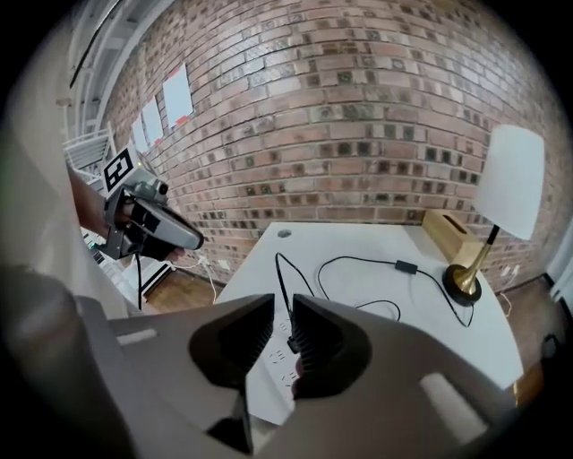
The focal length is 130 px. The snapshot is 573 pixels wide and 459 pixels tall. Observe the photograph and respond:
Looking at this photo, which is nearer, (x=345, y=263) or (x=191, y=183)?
(x=345, y=263)

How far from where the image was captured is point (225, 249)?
34.73 inches

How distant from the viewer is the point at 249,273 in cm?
38.1

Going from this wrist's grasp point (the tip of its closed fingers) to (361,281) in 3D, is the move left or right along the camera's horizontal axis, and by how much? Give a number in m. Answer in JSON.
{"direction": "right", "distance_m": 0.196}

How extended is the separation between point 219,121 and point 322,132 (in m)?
0.422

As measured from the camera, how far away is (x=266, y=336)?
0.089 meters

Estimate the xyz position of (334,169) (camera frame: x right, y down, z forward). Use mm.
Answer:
(174, -207, 444)

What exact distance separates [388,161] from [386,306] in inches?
17.40

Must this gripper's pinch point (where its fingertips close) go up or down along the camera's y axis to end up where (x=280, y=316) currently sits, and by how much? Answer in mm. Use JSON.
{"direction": "down", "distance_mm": 137}

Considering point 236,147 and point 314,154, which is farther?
point 236,147

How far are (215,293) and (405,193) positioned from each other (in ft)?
5.259

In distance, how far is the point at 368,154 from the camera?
0.381 meters

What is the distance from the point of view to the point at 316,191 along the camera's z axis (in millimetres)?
506

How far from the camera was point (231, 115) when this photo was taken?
0.421 meters

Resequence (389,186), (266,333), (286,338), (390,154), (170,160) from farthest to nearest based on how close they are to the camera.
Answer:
(170,160)
(389,186)
(390,154)
(286,338)
(266,333)

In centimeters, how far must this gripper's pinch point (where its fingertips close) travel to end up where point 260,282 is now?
26.8

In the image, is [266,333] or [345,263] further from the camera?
[345,263]

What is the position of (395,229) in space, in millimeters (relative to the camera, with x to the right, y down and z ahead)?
(425, 8, 438)

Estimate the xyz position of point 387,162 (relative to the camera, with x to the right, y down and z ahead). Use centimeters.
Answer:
(34.9, -22.4, 37.2)

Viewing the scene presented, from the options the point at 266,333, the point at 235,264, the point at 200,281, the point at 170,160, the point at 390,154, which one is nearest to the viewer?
the point at 266,333

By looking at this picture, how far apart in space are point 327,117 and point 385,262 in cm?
48.1

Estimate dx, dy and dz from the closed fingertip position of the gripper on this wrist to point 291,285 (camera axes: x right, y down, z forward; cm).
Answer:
(2.2, 9.4, 22.1)

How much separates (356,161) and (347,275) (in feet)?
1.219

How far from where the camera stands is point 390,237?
0.412 metres

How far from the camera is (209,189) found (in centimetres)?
64.7

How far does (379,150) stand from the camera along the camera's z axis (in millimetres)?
361

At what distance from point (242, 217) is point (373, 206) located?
2.004ft
